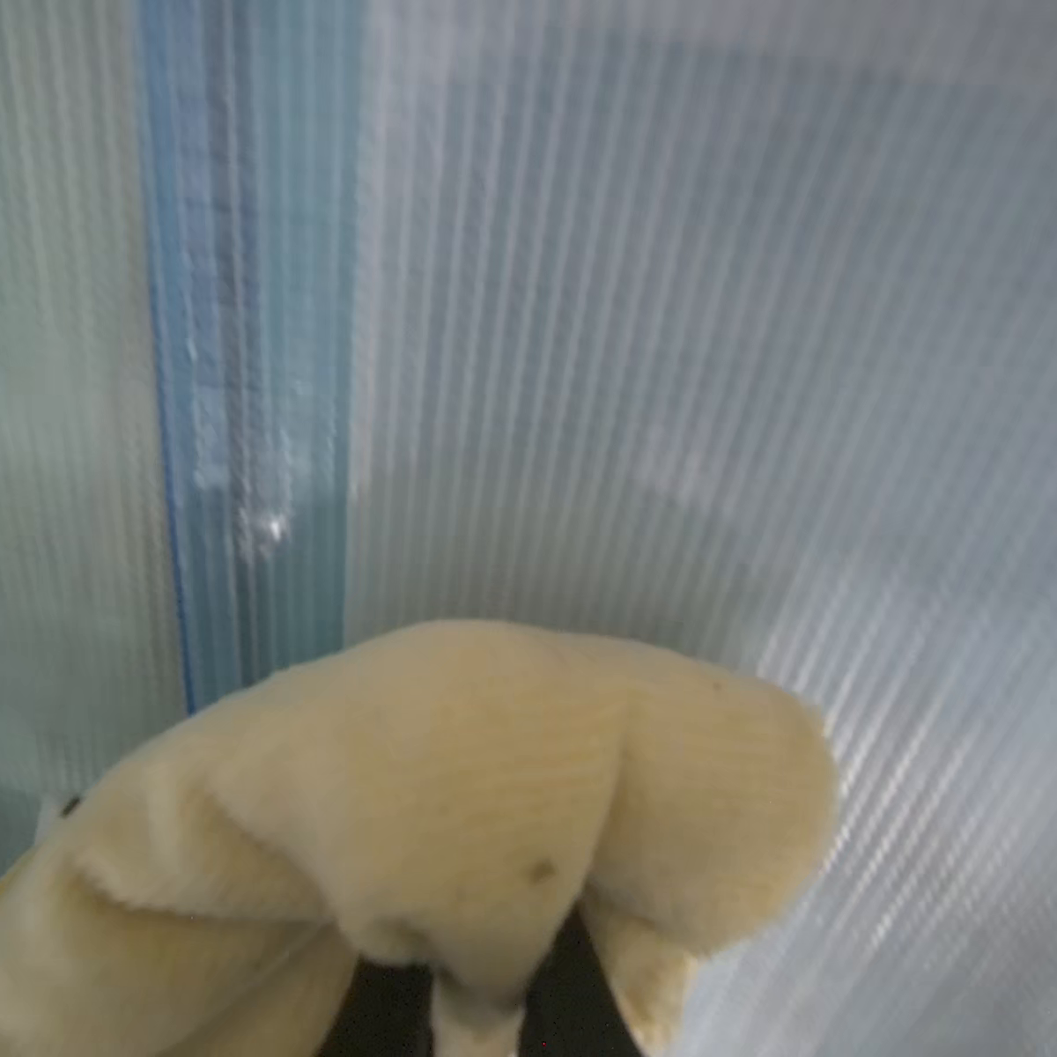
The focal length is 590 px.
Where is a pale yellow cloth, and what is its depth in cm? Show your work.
Position in the image: (213, 864)
Endpoints: (45, 839), (827, 839)
Apparent span = 827 − 45 = 782 px
Real span ≈ 11.0 cm
Distance = focal length × real span / apparent span = 590 × 11.0 / 782 = 8.3 cm
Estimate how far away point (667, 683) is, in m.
0.079
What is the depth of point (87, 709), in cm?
13.2
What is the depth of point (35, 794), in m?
0.147
